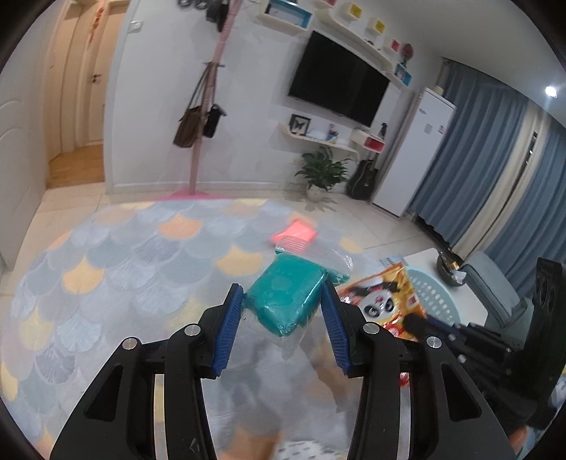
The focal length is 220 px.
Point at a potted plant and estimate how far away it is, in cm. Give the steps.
Location: (323, 173)
Edge pixels: (307, 152), (333, 186)
Apparent size = sqrt((333 - 307)**2 + (186 - 152)**2) = 43 px
Actual size ~ 40.1 cm
Depth = focal length * actual size / apparent size = 220 * 40.1 / 43 = 205.2 cm
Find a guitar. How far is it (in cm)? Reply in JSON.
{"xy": [360, 185], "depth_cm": 249.5}
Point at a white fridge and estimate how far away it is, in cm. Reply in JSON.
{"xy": [425, 125], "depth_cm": 188.9}
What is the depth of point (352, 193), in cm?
251.4
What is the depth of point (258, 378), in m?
0.160
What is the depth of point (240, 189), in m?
1.868
